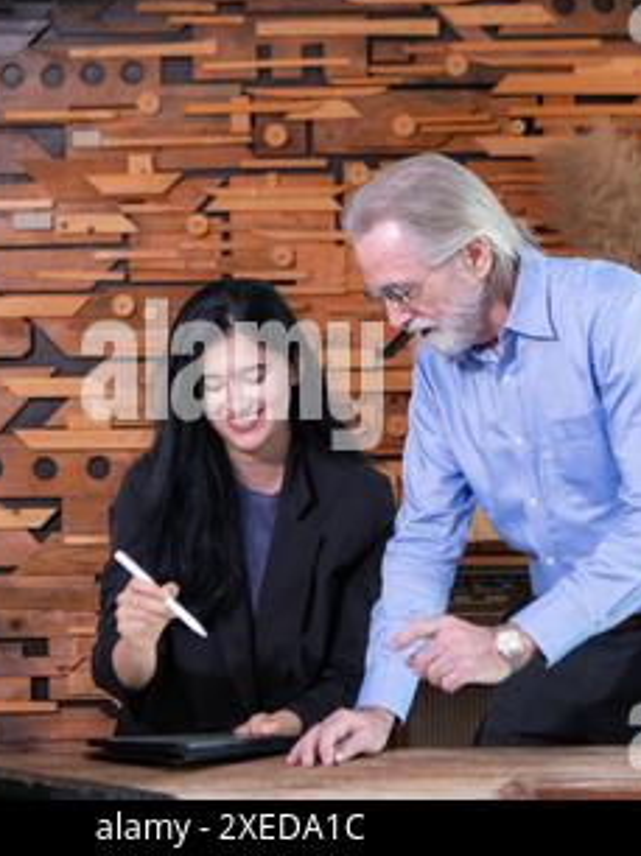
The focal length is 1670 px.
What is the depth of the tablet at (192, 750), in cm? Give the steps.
Endpoints: (90, 748), (295, 743)
Actual span ≈ 27.1 cm
Span in pixels = √((295 − 90)² + (748 − 743)²) = 205 px
Depth = focal length × actual span / span in pixels = 1670 × 27.1 / 205 = 220.8 cm
